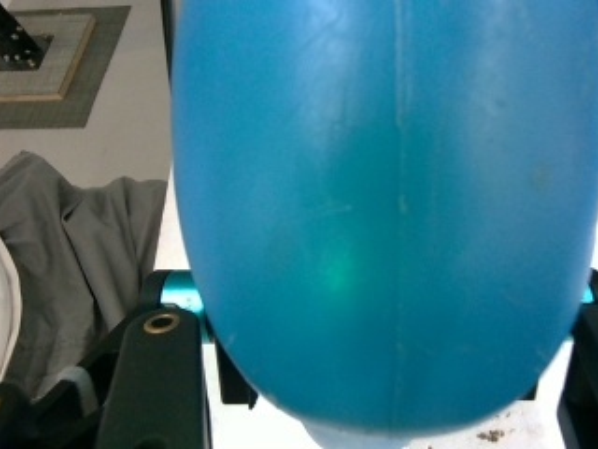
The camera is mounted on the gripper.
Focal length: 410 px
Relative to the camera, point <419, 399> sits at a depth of 6 cm.
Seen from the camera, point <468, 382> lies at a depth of 6 cm.
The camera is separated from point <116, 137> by 136 cm.
